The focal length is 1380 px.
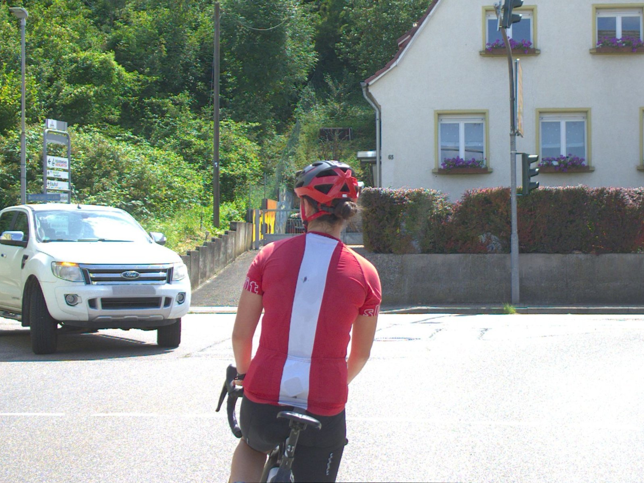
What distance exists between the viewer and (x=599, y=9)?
3456 centimetres

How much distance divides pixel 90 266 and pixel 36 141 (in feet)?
49.9

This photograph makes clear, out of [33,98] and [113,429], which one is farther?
[33,98]

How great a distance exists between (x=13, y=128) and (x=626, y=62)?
15.9 m

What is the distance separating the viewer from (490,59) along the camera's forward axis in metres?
34.9

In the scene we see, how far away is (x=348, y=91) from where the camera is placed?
6002 centimetres

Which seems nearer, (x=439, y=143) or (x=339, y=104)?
(x=439, y=143)

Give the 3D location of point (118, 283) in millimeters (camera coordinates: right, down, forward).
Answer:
(-2379, 488, 16171)

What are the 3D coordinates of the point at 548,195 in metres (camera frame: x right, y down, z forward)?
(4.81, -0.99, 29.30)

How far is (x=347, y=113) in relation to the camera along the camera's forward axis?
60820 mm

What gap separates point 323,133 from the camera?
58.1 metres

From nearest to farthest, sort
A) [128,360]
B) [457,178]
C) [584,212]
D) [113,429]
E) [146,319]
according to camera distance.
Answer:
[113,429]
[128,360]
[146,319]
[584,212]
[457,178]

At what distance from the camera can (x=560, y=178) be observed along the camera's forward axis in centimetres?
3468

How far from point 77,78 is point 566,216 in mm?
20061

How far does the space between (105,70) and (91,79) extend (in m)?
0.74

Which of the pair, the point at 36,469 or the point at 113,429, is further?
the point at 113,429

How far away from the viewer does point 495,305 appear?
1131 inches

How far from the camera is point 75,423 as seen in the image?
10644 millimetres

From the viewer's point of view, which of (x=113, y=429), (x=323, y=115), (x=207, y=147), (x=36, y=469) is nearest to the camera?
(x=36, y=469)

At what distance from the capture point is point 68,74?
45256 mm

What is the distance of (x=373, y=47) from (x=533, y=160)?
26656mm

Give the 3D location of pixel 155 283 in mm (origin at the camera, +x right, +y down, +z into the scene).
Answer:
(-1968, 490, 16325)

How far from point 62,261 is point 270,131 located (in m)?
36.4
